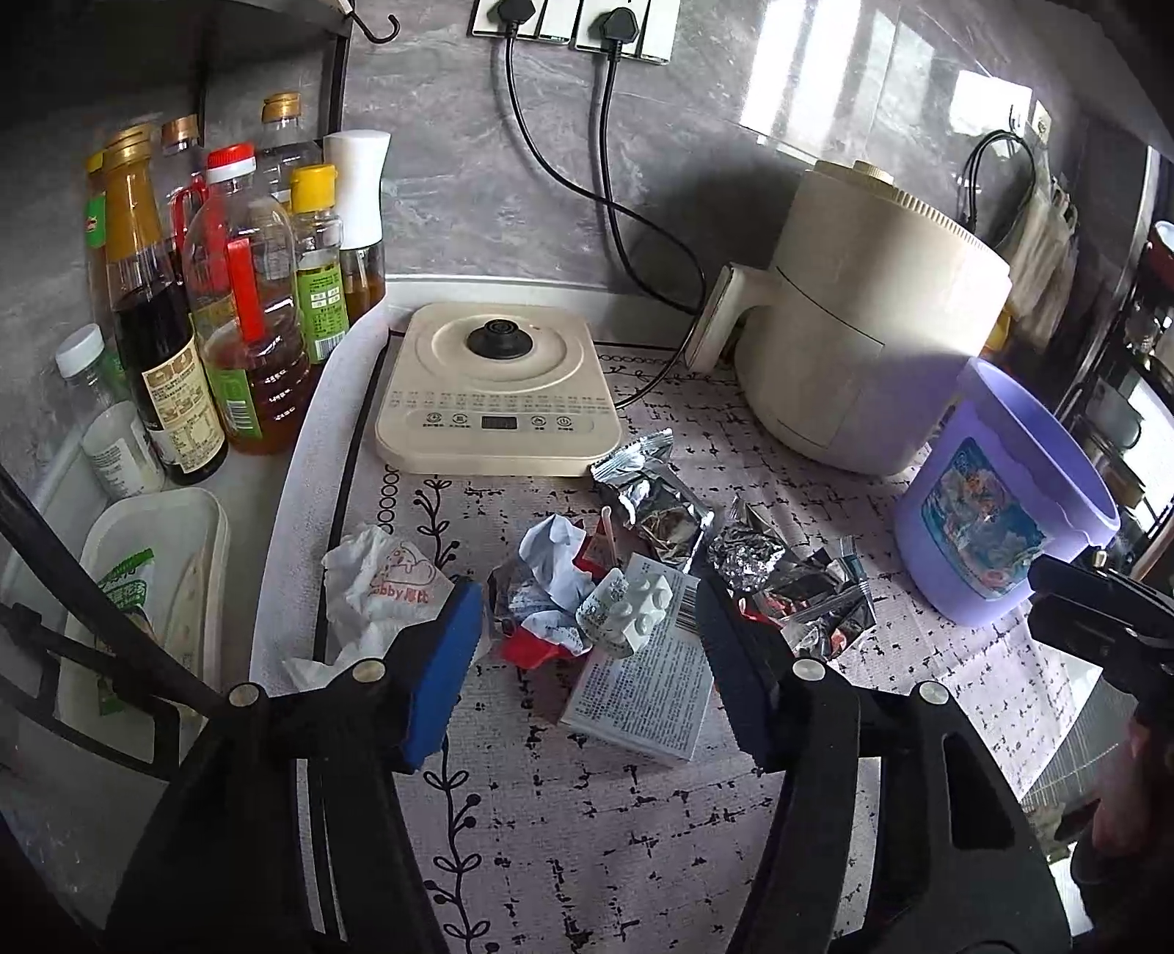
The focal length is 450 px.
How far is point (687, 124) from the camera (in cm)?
33.6
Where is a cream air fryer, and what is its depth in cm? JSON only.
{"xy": [866, 323], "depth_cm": 28.4}
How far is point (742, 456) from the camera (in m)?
0.37
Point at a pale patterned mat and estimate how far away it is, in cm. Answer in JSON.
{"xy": [587, 843], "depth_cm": 15.2}
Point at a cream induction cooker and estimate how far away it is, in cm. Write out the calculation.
Position in the image: (500, 397)
Edge pixels: (385, 387), (610, 394)
Apparent size = sqrt((610 - 385)^2 + (394 - 387)^2) = 225 px
Real size: about 17.3 cm
Distance = focal length * real size / apparent size = 450 * 17.3 / 225 = 34.6 cm
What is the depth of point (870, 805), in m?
0.17
